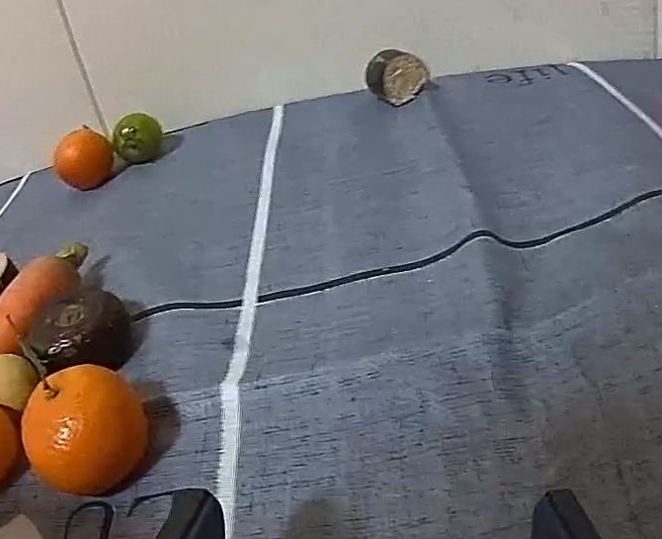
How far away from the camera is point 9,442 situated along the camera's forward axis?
0.175 meters

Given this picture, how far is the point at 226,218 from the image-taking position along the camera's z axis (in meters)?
0.284

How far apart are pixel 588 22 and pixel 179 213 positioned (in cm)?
28.6

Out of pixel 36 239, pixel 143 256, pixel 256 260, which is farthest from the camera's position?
pixel 36 239

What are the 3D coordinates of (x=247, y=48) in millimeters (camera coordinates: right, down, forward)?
(-55, -143, 373)

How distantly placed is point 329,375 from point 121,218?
7.15 inches

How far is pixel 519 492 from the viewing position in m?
0.136

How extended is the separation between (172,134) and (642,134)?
11.61 inches

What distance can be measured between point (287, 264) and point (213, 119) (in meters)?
0.200

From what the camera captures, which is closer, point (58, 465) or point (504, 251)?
point (58, 465)

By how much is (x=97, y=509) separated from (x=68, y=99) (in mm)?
319

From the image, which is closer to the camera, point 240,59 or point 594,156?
point 594,156

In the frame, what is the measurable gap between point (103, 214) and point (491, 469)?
0.855 feet

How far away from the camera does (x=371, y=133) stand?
0.326m

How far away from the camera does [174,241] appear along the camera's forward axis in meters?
0.277

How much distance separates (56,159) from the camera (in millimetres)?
348

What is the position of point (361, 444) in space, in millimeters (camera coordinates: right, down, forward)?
(8, 47, 160)

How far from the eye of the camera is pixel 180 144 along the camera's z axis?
0.383 metres

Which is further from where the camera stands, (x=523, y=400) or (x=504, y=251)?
(x=504, y=251)

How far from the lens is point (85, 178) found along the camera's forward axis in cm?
35.0

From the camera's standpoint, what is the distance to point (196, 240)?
0.273m

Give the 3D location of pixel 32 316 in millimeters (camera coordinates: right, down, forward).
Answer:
(-120, 16, 223)

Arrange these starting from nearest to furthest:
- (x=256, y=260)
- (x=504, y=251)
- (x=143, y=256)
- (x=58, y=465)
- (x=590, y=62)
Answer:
(x=58, y=465) < (x=504, y=251) < (x=256, y=260) < (x=143, y=256) < (x=590, y=62)
